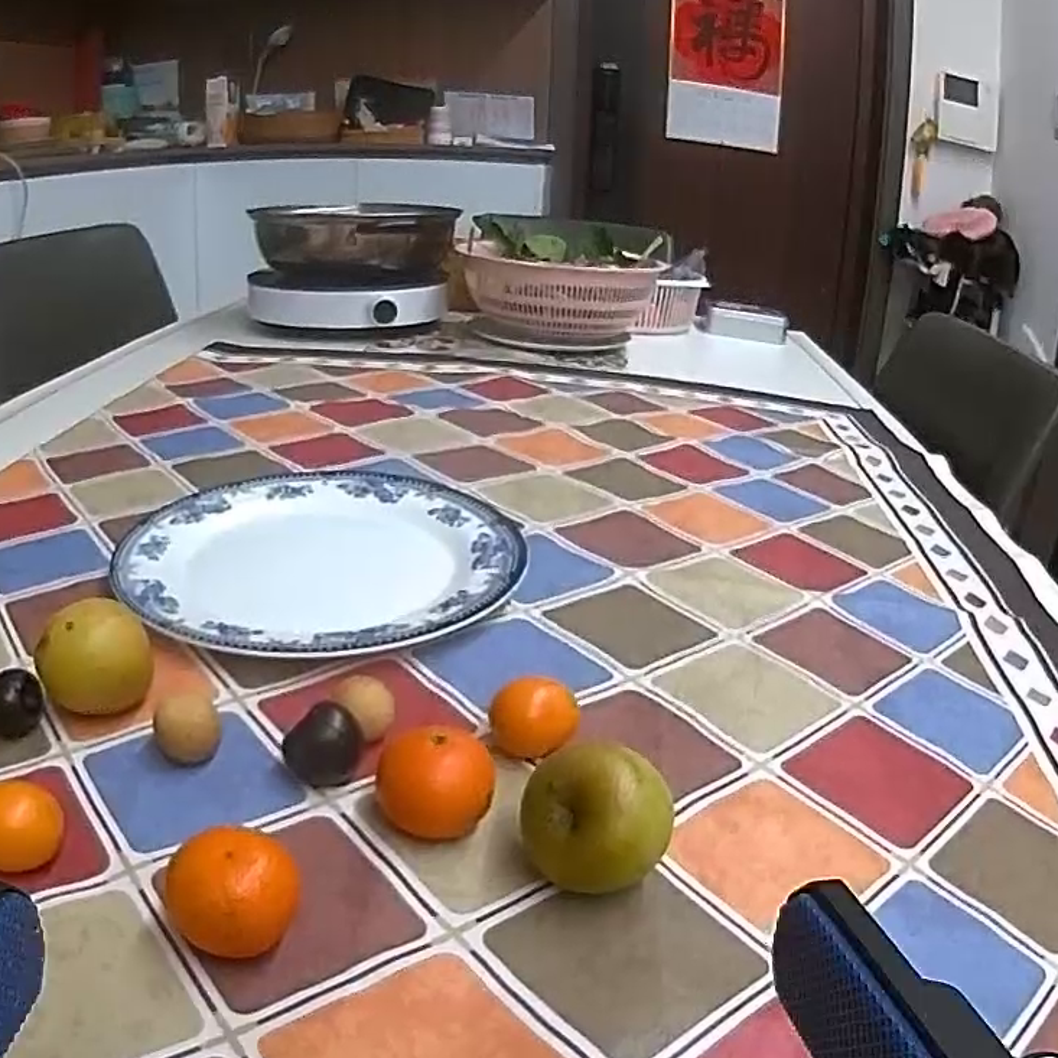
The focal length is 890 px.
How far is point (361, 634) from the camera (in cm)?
38.8
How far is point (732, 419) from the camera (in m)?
0.763
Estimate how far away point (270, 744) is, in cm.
33.9
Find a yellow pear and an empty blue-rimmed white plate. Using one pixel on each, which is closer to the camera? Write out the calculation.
Yellow pear: pixel (94, 654), depth ~ 32.6 cm
Empty blue-rimmed white plate: pixel (318, 563), depth ~ 46.7 cm
Comparison: 32.6 < 46.7
Closer to the camera: yellow pear
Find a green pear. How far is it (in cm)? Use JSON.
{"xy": [595, 816], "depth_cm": 25.5}
